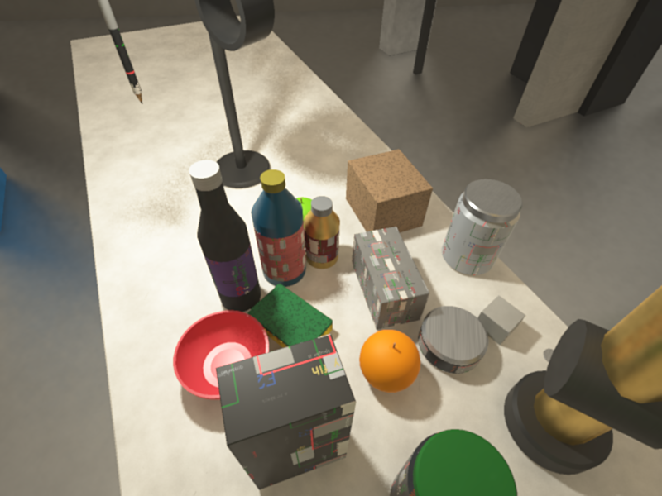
[request] how much deeper in the frame is the spot at (x=192, y=249) than the bowl near (x=216, y=349)
[reply] about 11.9 cm
[request] Work out how far the bottle near (x=224, y=240) is from the camera's viewpoint.
[reply] about 43.8 cm
[request] How far is the spot at (x=651, y=1) from me, looking through this camera?
[reply] about 183.5 cm
[request] Pick the farther one: the spot at (x=614, y=296) or the spot at (x=393, y=245).
[reply] the spot at (x=614, y=296)
[request] distance camera the can near (x=453, y=339)
[reply] about 48.5 cm
[request] Range to the spot at (x=523, y=474)?
[reply] about 41.8 cm
[request] What's the as-the-crow-flies distance from the bowl near (x=216, y=349) to the bottle near (x=224, y=240)?
[reply] about 15.9 cm
[request] Camera distance of the spot at (x=88, y=99)?
[reply] about 93.3 cm
